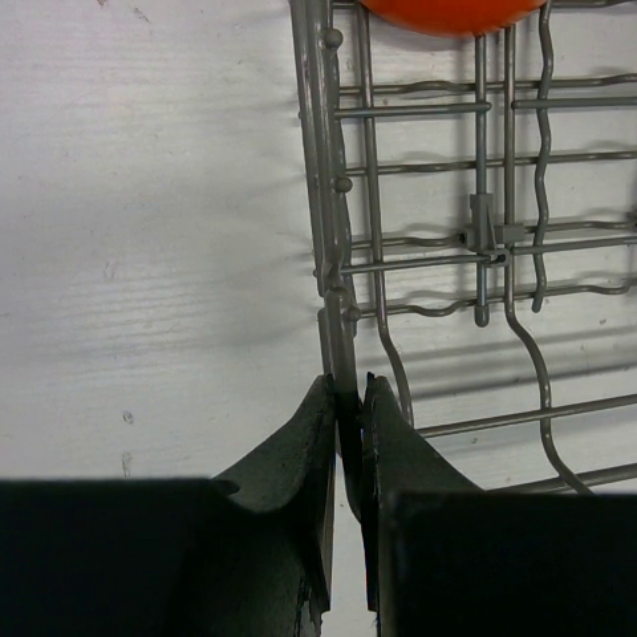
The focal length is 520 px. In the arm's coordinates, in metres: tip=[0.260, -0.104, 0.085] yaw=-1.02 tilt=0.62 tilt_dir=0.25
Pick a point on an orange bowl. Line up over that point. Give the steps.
Orange bowl: pixel (453, 25)
Spot straight below the gripper: (351, 407)
Gap right in the image ≈ 0.044 m
Gap up in the image ≈ 0.115 m
Image right, in the arm's axes = (cos(yaw), sin(yaw)) = (cos(-1.02), sin(-1.02)) = (0.523, -0.852)
Image up, in the arm's axes = (-sin(yaw), cos(yaw)) = (0.852, 0.523)
Move = gap right × image right + gap up × image up = 0.044 × (0.523, -0.852) + 0.115 × (0.852, 0.523) = (0.121, 0.023) m
Goal = tip + move = (0.260, -0.104) + (0.121, 0.023) = (0.381, -0.081) m
Distance to move = √(0.121² + 0.023²) = 0.123 m
Lined up already (within 0.02 m)? 0.123 ≥ 0.02, so no
